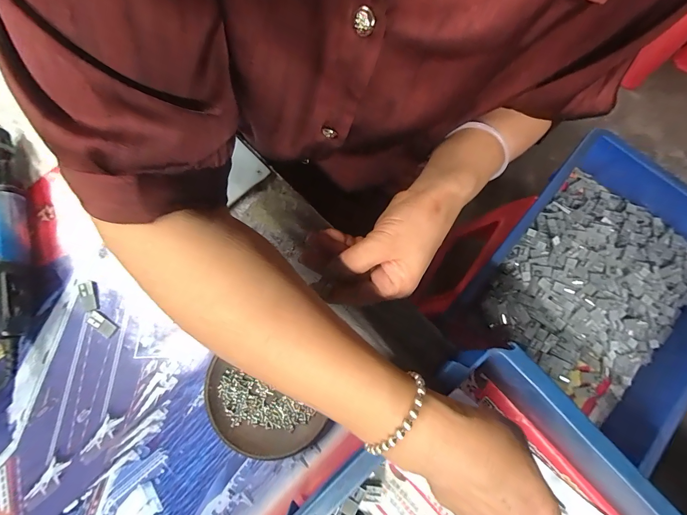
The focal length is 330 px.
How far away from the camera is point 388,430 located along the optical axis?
0.601 ft

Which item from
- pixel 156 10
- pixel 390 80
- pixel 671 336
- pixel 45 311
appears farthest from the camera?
pixel 671 336

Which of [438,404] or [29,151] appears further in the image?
[29,151]

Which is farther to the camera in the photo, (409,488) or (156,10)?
(409,488)

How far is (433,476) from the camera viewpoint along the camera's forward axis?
18.8 centimetres

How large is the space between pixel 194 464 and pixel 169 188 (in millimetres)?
258

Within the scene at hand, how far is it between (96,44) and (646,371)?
0.666m

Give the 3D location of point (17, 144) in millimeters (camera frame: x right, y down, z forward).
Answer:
(-339, -118, 340)

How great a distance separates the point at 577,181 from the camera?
0.538 metres

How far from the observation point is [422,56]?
214mm

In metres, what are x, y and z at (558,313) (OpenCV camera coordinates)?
(0.302, 0.079, 0.470)

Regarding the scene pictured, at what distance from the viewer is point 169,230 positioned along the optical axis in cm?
17.1

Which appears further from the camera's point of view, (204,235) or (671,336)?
(671,336)

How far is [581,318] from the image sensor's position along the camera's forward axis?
0.469 meters

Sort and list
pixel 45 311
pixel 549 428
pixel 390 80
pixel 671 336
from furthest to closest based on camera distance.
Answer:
pixel 671 336, pixel 45 311, pixel 549 428, pixel 390 80

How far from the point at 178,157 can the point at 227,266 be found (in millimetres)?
58

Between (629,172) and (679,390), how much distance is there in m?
0.318

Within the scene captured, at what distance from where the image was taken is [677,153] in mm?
1182

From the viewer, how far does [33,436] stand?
29.9cm

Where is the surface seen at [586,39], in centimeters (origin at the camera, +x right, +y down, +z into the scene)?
(15.7, -14.2, 21.6)

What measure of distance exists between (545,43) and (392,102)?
0.109 meters

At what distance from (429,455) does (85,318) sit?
33.1cm

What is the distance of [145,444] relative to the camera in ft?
0.985
